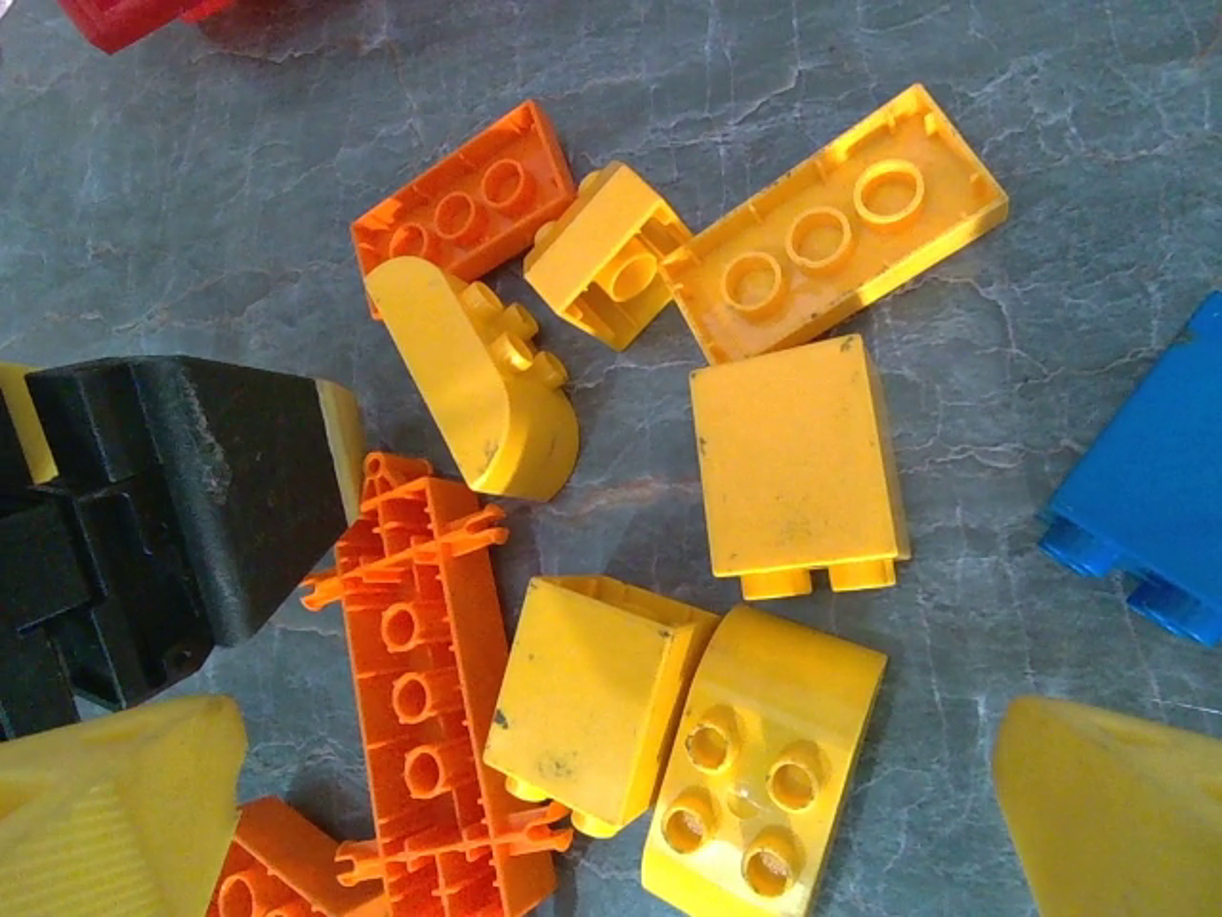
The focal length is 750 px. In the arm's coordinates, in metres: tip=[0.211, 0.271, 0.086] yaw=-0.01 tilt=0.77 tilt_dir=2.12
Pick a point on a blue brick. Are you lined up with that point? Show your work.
Blue brick: pixel (1146, 497)
Where the gripper would land, going straight down: (749, 685)
Gap right in the picture ≈ 0.064 m
Gap up in the picture ≈ 0.031 m
Picture right, in the arm's axes = (cos(yaw), sin(yaw)) = (cos(-0.01), sin(-0.01)) = (1.000, -0.010)
Picture up, in the arm's axes = (-sin(yaw), cos(yaw)) = (0.010, 1.000)
Move = gap right × picture right + gap up × picture up = 0.064 × (1.000, -0.010) + 0.031 × (0.010, 1.000) = (0.064, 0.030) m
Target = tip + move = (0.211, 0.271) + (0.064, 0.030) = (0.275, 0.301) m
Distance to move = √(0.064² + 0.030²) = 0.071 m
Lined up (within 0.02 m)? 0.071 ≥ 0.02, so no
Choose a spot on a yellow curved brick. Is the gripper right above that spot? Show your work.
Yellow curved brick: pixel (764, 774)
Where the gripper would land, going straight down: (749, 685)
Gap right in the picture ≈ 0.002 m
Gap up in the picture ≈ -0.016 m
Picture right, in the arm's axes = (cos(yaw), sin(yaw)) = (cos(-0.01), sin(-0.01)) = (1.000, -0.010)
Picture up, in the arm's axes = (-sin(yaw), cos(yaw)) = (0.010, 1.000)
Move = gap right × picture right + gap up × picture up = 0.002 × (1.000, -0.010) + (-0.016) × (0.010, 1.000) = (0.002, -0.016) m
Target = tip + move = (0.211, 0.271) + (0.002, -0.016) = (0.213, 0.255) m
Distance to move = √(0.002² + (-0.016)²) = 0.016 m
Lined up (within 0.02 m)? 0.016 < 0.02, so yes
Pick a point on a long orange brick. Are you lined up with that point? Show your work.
Long orange brick: pixel (440, 707)
Where the gripper would land, going straight down: (749, 685)
Gap right in the picture ≈ -0.070 m
Gap up in the picture ≈ -0.009 m
Picture right, in the arm's axes = (cos(yaw), sin(yaw)) = (cos(-0.01), sin(-0.01)) = (1.000, -0.010)
Picture up, in the arm's axes = (-sin(yaw), cos(yaw)) = (0.010, 1.000)
Move = gap right × picture right + gap up × picture up = -0.070 × (1.000, -0.010) + (-0.009) × (0.010, 1.000) = (-0.070, -0.008) m
Target = tip + move = (0.211, 0.271) + (-0.070, -0.008) = (0.141, 0.263) m
Distance to move = √((-0.070)² + (-0.008)²) = 0.070 m
Lined up (within 0.02 m)? 0.070 ≥ 0.02, so no
